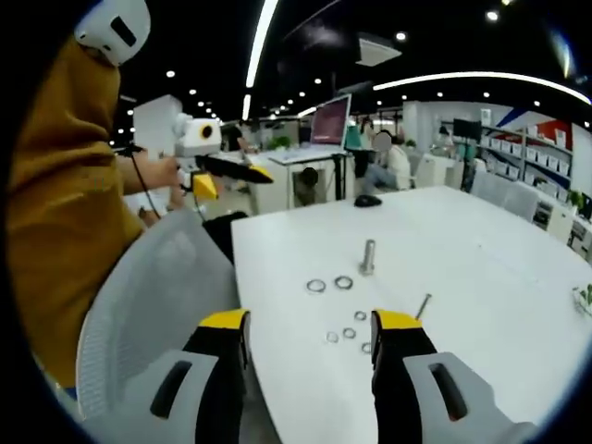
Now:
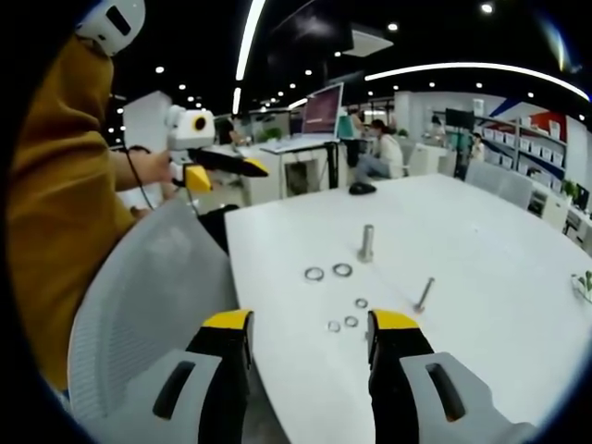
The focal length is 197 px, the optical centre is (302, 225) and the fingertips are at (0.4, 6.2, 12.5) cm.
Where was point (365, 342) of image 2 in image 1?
[362, 352]
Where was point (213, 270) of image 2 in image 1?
[217, 278]
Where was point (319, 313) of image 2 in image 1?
[319, 323]
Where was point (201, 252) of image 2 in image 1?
[206, 259]
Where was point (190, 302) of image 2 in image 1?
[193, 308]
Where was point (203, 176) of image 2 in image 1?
[210, 185]
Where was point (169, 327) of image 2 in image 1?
[174, 335]
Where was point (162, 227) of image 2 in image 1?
[169, 235]
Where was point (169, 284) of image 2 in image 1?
[173, 288]
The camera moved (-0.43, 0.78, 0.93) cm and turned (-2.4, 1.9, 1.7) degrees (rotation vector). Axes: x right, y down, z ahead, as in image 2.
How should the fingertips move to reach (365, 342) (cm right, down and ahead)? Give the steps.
Match in image 1: (362, 352)
Lens distortion: too large to triangulate
Depth by eye ≈ 20.1 cm
Right of the camera ≈ 7.7 cm
Down from the camera ≈ 14.3 cm
From the fingertips = (right, down, depth) − fingertips = (7.7, 14.3, 20.1) − (0.4, 6.2, 12.5) = (7.3, 8.1, 7.6) cm
Would closing now pinch that exact spot? no
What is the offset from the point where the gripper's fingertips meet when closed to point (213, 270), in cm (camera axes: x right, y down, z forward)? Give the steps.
Match in image 1: (217, 278)
Lens distortion: small
Corrected for the turn = (217, 278) rotated by (2.4, -1.9, -1.7) degrees = (212, 273)
Disparity in y = 273 − 270 = 3 px, too small to triangulate
Depth by eye ≈ 30.9 cm
Right of the camera ≈ -15.4 cm
Down from the camera ≈ 7.8 cm
From the fingertips = (right, down, depth) − fingertips = (-15.4, 7.8, 30.9) − (0.4, 6.2, 12.5) = (-15.8, 1.6, 18.4) cm
Would closing now pinch that exact spot? no
